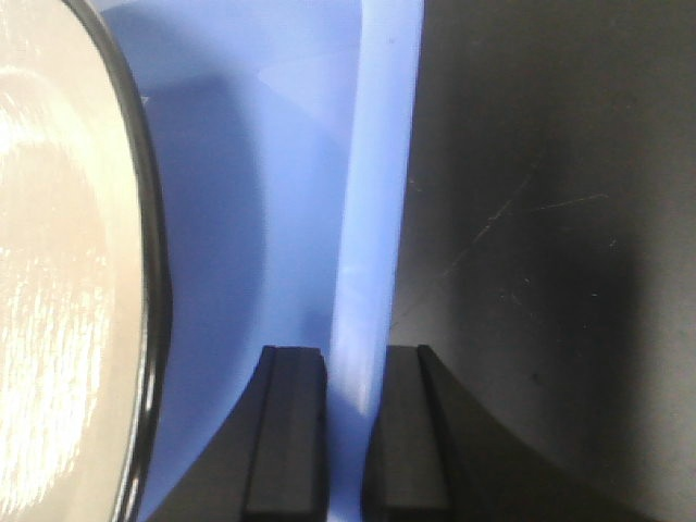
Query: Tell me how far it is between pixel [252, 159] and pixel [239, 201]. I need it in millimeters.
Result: It's about 16 mm.
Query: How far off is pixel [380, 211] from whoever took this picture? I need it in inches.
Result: About 4.0 in.
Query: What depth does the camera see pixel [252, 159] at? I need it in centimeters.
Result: Approximately 19.9 cm.
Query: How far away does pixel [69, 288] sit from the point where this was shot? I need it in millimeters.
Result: The camera is 154 mm from pixel [69, 288].
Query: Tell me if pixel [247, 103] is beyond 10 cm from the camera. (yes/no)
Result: Yes.
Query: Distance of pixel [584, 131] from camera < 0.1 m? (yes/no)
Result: No.
